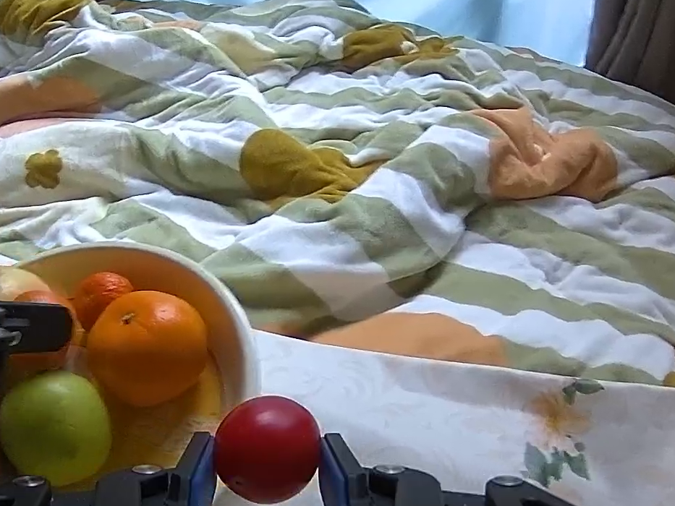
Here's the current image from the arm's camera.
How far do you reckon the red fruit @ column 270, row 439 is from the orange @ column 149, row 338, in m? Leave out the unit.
0.120

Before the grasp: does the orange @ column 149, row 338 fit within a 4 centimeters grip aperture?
no

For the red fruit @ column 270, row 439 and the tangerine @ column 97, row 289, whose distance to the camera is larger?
tangerine

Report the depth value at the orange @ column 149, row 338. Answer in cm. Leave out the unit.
23.4

